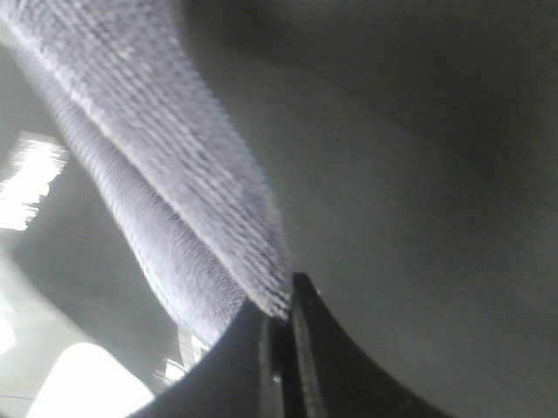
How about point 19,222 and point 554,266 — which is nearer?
point 554,266

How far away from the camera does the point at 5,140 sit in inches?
19.08

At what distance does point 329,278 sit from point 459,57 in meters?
0.186

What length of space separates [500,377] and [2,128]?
1.726 ft

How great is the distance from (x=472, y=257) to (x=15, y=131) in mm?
472

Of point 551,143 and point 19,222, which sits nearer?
point 551,143

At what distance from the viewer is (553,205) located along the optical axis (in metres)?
0.278

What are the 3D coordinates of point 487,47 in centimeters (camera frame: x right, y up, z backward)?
(14.5, 10.2, -30.7)

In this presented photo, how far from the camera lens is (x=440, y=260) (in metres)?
0.300

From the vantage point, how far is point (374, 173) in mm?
326

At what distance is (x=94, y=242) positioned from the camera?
437 millimetres

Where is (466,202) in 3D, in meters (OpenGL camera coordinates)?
(0.127, -0.006, -0.298)

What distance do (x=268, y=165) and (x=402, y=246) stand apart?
0.411 feet

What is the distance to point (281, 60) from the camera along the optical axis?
14.70 inches

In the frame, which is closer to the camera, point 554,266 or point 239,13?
point 554,266

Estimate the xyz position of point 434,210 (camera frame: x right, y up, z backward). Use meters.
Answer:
(0.108, -0.011, -0.306)

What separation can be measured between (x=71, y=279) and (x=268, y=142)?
0.836 feet

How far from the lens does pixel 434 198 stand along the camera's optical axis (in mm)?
307

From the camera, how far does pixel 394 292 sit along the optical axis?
0.309m

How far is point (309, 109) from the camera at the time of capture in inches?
13.98

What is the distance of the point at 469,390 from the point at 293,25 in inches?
12.04
